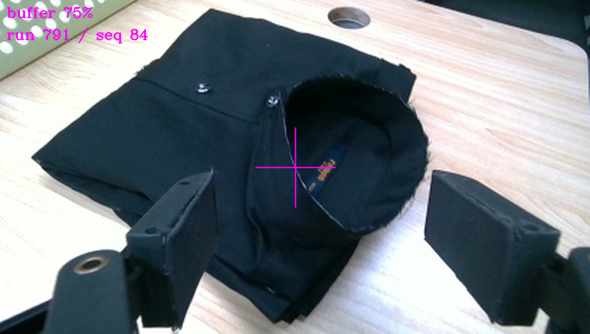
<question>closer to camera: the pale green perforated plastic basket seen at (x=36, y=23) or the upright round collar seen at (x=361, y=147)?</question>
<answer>The upright round collar</answer>
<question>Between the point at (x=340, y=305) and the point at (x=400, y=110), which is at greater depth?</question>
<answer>The point at (x=400, y=110)</answer>
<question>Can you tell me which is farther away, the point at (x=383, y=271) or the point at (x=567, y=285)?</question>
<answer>The point at (x=383, y=271)</answer>
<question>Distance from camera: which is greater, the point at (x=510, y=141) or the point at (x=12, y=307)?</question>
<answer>The point at (x=510, y=141)</answer>
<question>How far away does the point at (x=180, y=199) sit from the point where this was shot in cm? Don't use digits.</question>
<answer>Eight centimetres</answer>
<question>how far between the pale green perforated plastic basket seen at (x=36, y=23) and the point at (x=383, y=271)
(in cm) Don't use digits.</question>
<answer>Thirty-six centimetres</answer>
